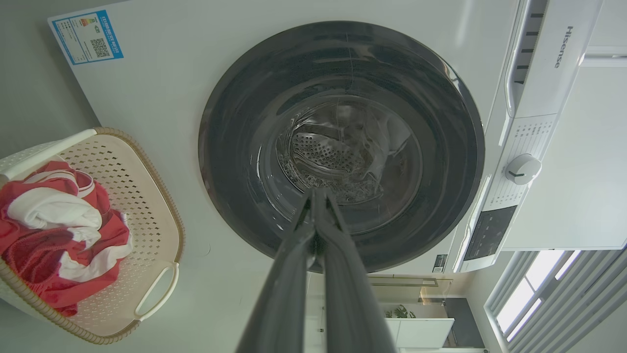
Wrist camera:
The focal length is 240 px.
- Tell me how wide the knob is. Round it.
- about 5 cm
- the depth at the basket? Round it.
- about 43 cm
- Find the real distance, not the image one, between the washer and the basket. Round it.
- about 18 cm
